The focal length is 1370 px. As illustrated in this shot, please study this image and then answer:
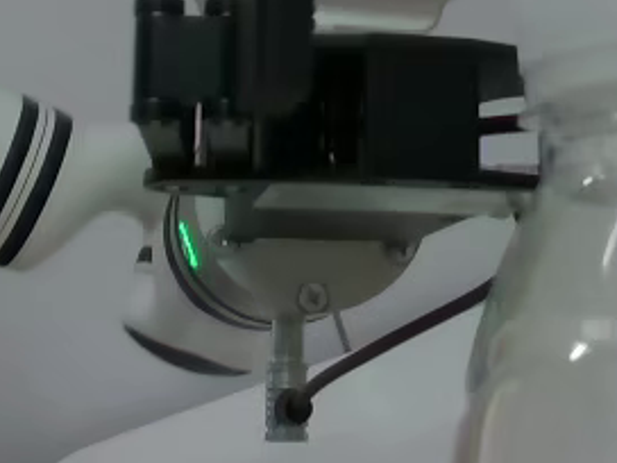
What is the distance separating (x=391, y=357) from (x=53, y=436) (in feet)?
0.72

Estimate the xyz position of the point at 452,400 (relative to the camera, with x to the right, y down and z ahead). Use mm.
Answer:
(79, 93, 762)

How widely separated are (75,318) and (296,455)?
0.19m

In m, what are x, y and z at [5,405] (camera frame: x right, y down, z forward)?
(-0.188, 0.107, 0.872)

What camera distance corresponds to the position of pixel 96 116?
84.5 cm

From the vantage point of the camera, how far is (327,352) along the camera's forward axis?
90.6 centimetres

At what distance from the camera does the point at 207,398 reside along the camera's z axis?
34.80 inches

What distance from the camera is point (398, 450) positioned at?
72.3 cm

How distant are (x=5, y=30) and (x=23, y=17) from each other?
14 mm

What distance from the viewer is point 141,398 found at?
2.902 feet

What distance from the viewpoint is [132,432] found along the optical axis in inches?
34.38

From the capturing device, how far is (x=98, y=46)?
0.84 metres

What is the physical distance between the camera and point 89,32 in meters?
0.83

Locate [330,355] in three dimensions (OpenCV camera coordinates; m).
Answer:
(0.014, 0.081, 0.908)

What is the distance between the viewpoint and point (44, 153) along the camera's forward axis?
51.2cm
